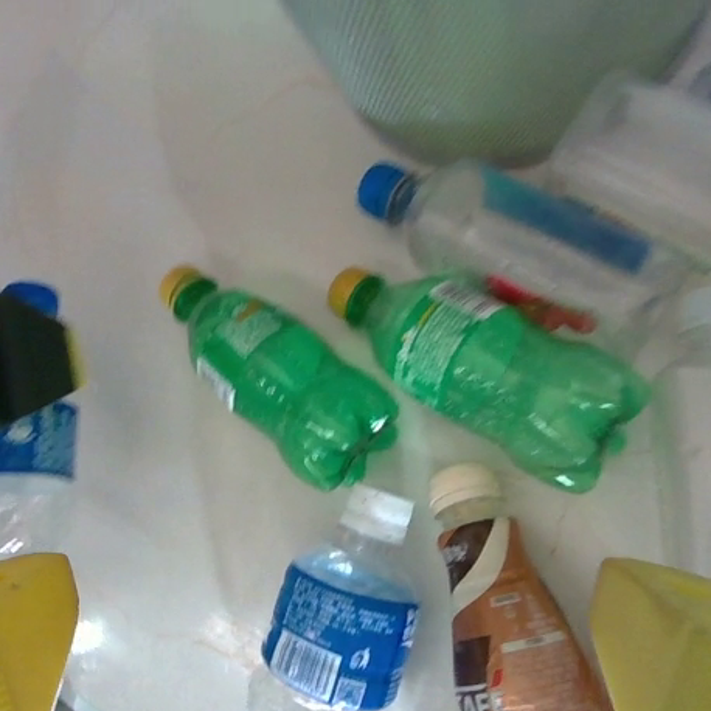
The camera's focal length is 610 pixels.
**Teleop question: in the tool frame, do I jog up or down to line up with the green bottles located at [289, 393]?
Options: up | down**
down

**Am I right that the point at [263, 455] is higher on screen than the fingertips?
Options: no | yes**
yes

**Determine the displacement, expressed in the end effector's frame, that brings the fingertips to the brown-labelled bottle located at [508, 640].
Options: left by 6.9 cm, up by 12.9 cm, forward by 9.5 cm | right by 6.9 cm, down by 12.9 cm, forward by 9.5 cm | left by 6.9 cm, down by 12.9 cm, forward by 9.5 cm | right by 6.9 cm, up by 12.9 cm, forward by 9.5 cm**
right by 6.9 cm, down by 12.9 cm, forward by 9.5 cm

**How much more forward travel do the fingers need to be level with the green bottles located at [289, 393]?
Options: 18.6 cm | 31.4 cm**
18.6 cm

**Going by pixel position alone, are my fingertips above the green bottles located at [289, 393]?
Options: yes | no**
no

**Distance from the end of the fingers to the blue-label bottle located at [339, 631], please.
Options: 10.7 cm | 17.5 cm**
17.5 cm

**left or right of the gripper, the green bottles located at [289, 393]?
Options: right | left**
left

